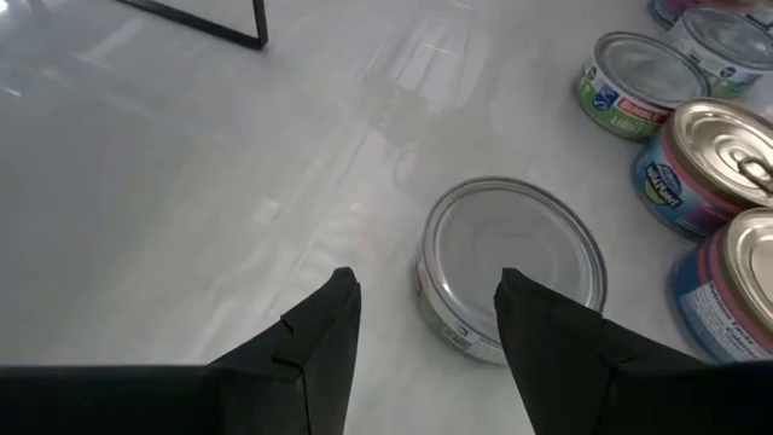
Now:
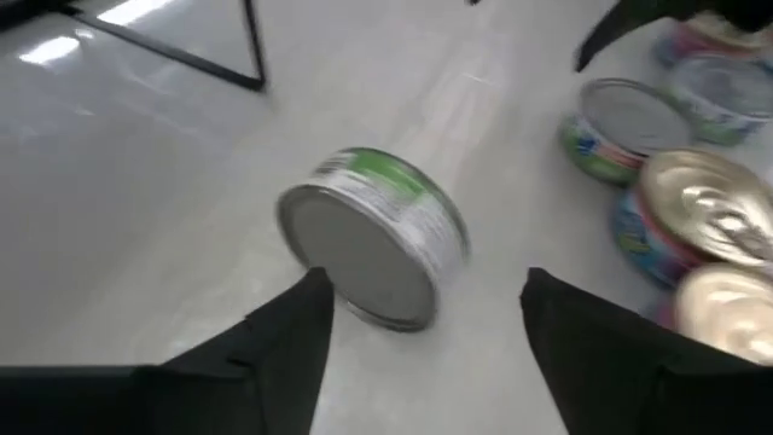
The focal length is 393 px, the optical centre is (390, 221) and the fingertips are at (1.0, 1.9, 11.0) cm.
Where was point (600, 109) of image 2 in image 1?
[616, 63]
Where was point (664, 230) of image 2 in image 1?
[698, 180]
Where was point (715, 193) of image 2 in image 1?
[741, 143]
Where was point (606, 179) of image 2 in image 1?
[625, 133]
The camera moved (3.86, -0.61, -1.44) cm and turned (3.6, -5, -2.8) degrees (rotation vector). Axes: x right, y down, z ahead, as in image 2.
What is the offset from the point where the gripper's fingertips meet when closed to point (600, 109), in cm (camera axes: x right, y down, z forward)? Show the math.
Match in image 1: (616, 63)
Lens distortion: small
Corrected for the turn = (616, 63) rotated by (-3.6, 5, 2.8) degrees = (666, 95)
Parallax in x = 666 - 600 = 66 px
Pixels from centre = 666 - 390 = 276 px
Depth = (focal length * move right - pixels from centre * move ahead) / parallax = (393 * 3.86 - 276 * (-1.44)) / 66 = (1516.98 - (-397.44)) / 66 = 1914.42 / 66 = 29.0 cm
Right of the camera ≈ 15.7 cm
Down from the camera ≈ -8.4 cm
From the fingertips = (right, down, depth) - fingertips = (15.7, -8.4, 29.0) - (1.0, 1.9, 11.0) = (14.7, -10.3, 18.0) cm
If I closed now, would that point be between the fingertips? no
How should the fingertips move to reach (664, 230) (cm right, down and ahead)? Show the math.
Match in image 1: (698, 180)
Lens distortion: small
Corrected for the turn = (698, 180) rotated by (-3.6, 5, 2.8) degrees = (758, 220)
Parallax in x = 758 - 664 = 94 px
Pixels from centre = 758 - 390 = 368 px
Depth = (focal length * move right - pixels from centre * move ahead) / parallax = (393 * 3.86 - 368 * (-1.44)) / 94 = (1516.98 - (-529.92)) / 94 = 2046.9 / 94 = 21.8 cm
Right of the camera ≈ 15.4 cm
Down from the camera ≈ 0.5 cm
From the fingertips = (right, down, depth) - fingertips = (15.4, 0.5, 21.8) - (1.0, 1.9, 11.0) = (14.4, -1.4, 10.8) cm
If I closed now, would that point be between the fingertips? no
